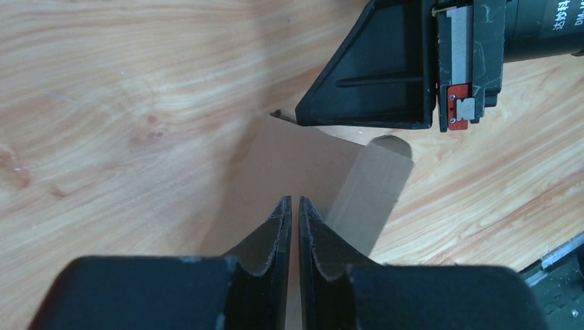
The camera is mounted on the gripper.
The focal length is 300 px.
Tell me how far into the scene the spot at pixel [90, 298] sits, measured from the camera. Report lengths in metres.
0.030 metres
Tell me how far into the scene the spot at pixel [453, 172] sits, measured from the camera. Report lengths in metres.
0.278 metres
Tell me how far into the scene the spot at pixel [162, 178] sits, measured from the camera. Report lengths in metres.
0.212 metres
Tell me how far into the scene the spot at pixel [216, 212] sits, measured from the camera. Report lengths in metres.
0.225 metres
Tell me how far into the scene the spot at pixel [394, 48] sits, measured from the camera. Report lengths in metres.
0.143 metres
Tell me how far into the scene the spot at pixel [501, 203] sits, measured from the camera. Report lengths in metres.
0.298 metres
